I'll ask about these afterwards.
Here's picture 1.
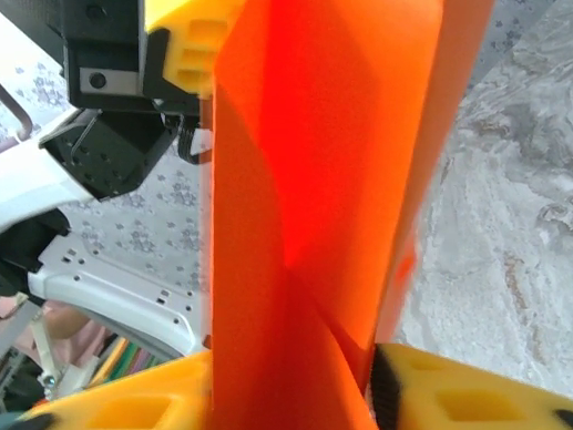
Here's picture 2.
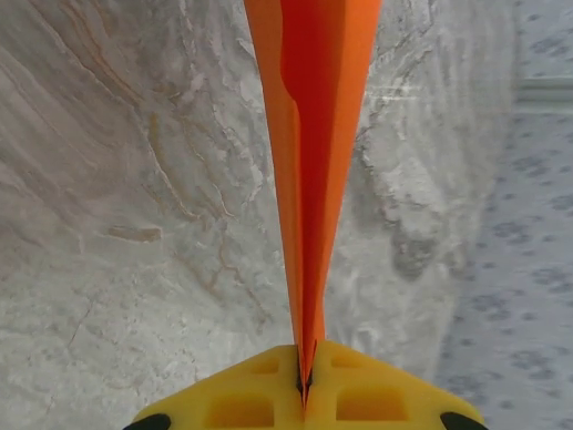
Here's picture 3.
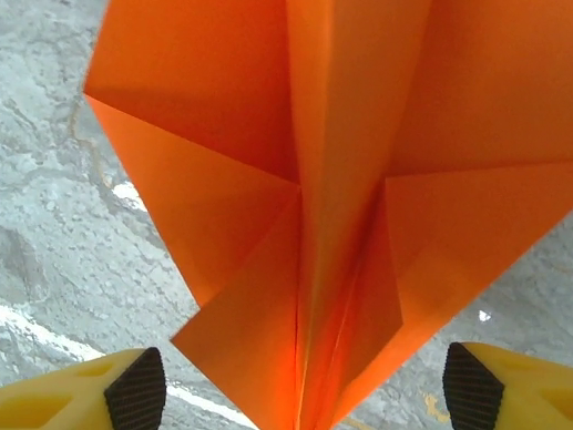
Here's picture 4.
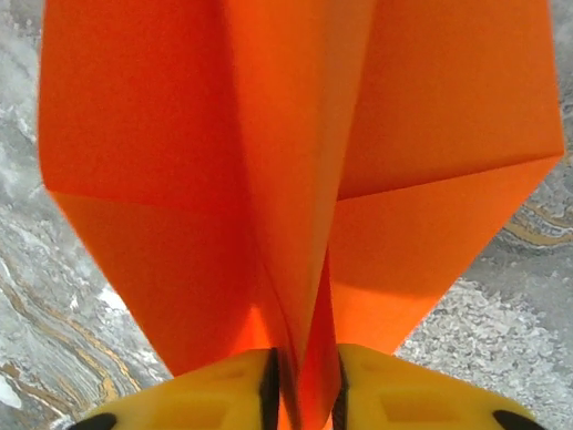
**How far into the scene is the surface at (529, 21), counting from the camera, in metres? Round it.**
0.08 meters.

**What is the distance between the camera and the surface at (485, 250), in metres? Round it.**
0.11 meters.

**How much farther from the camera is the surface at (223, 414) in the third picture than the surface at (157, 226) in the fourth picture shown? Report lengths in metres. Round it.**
0.06 meters.

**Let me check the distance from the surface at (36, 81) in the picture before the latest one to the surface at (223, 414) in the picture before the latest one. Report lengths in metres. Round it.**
0.12 meters.

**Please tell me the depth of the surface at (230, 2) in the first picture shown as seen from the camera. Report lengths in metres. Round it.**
0.10 meters.

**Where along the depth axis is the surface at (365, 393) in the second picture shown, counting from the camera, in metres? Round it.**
0.07 meters.

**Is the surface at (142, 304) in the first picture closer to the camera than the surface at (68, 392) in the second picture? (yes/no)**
No.

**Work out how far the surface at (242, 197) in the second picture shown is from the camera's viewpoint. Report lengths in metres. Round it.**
0.23 meters.

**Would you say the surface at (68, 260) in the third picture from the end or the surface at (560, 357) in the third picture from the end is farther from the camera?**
The surface at (560, 357) in the third picture from the end.

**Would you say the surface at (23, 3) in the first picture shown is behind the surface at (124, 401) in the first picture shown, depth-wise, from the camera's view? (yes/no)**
Yes.

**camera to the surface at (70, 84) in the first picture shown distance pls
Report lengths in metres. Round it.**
0.16 meters.

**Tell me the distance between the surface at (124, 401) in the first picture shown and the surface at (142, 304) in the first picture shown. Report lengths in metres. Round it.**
0.39 meters.

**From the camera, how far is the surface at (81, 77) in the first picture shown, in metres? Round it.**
0.16 meters.

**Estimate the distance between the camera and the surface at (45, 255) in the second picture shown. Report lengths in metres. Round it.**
0.16 meters.

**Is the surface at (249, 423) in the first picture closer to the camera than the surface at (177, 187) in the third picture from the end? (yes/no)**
Yes.

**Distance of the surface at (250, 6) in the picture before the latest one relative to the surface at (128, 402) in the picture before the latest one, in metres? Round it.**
0.08 meters.

